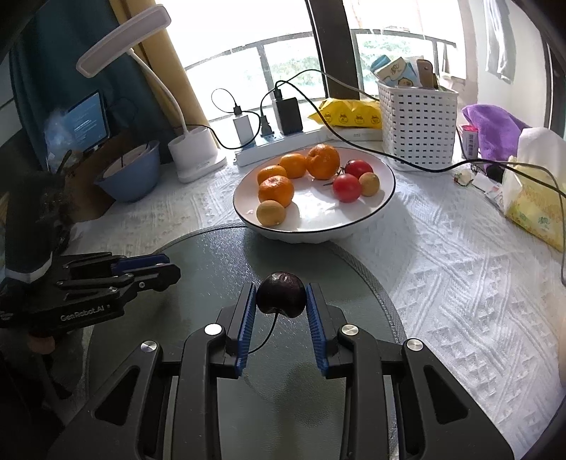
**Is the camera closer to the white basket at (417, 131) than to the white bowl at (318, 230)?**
Nope.

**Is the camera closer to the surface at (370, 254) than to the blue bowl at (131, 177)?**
Yep.

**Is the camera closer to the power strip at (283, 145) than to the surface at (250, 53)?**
Yep.

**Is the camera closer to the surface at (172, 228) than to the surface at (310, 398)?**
Nope.

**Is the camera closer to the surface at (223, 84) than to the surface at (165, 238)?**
Nope.

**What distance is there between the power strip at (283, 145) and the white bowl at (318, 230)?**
24.8 cm.

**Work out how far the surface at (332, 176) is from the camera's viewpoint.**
25.4 cm.

